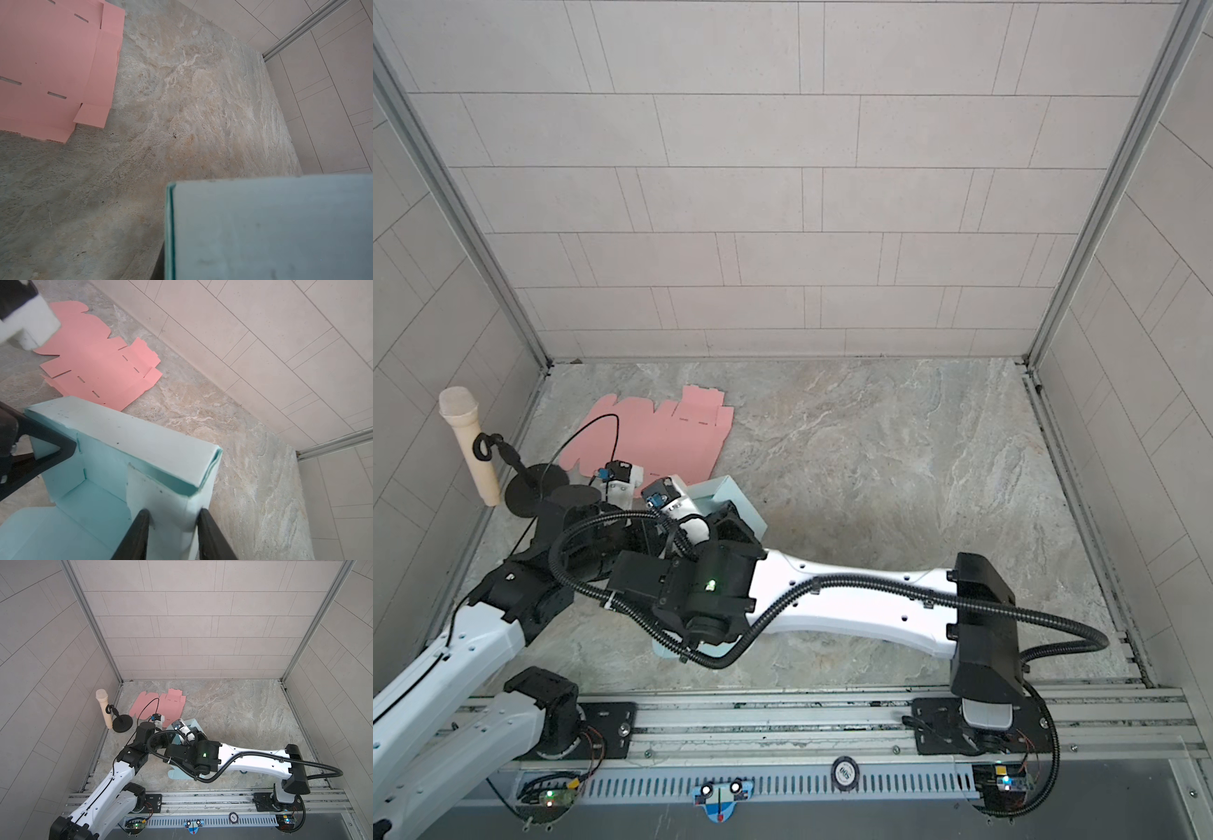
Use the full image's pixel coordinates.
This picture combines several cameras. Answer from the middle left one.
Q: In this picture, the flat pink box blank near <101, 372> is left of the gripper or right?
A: Easy: left.
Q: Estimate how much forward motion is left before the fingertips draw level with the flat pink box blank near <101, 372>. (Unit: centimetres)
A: Roughly 35.9 cm ahead of the tips.
